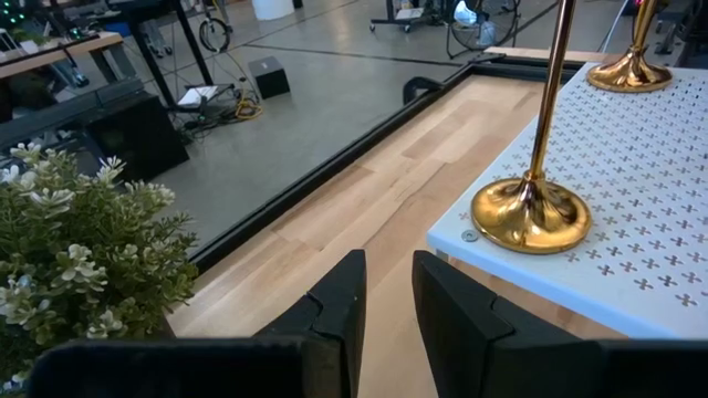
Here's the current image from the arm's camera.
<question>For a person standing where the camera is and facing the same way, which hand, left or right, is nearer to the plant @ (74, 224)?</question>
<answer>Left</answer>
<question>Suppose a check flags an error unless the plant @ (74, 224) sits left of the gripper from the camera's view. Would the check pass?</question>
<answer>Yes</answer>
